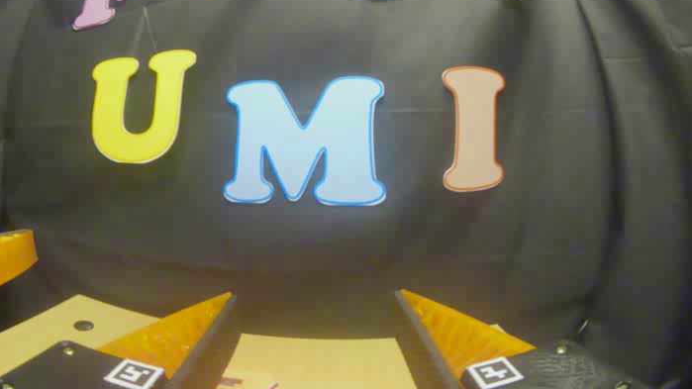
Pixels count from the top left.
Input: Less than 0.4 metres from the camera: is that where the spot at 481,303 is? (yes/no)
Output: no
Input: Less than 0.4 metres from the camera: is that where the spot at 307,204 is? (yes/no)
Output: no
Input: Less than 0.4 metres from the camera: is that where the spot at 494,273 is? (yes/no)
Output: no
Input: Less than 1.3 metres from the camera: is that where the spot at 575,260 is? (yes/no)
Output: yes
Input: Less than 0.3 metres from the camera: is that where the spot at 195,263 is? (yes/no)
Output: no
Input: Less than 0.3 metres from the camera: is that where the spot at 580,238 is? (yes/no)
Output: no
